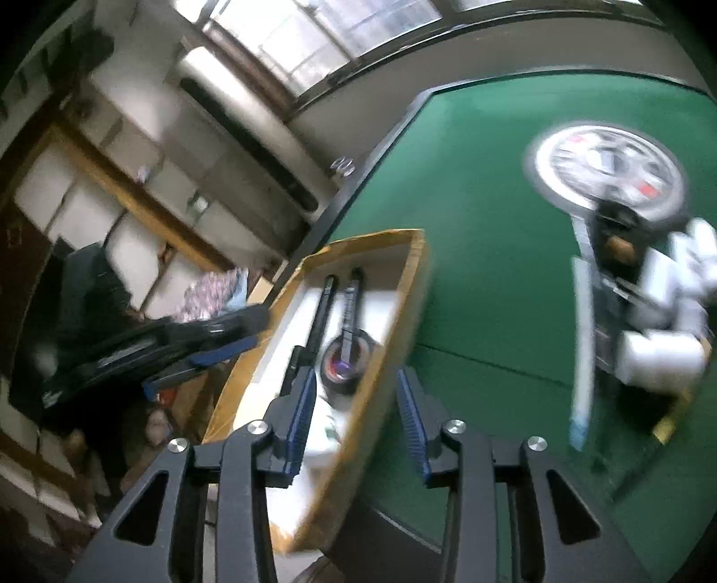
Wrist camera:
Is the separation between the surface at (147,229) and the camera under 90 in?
Yes.
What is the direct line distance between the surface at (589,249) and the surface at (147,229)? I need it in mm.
distance from the surface at (589,249) to the surface at (147,229) is roughly 2067 mm
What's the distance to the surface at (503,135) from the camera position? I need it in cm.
The surface at (503,135) appears at a camera distance of 31.0 cm.
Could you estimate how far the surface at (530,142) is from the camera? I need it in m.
From the lens, the surface at (530,142) is about 0.271 m away.
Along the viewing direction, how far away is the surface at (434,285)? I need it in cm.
Seen from the camera, the surface at (434,285) lies at a depth of 25.4 cm.
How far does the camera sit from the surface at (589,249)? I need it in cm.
The depth of the surface at (589,249) is 16.5 cm.
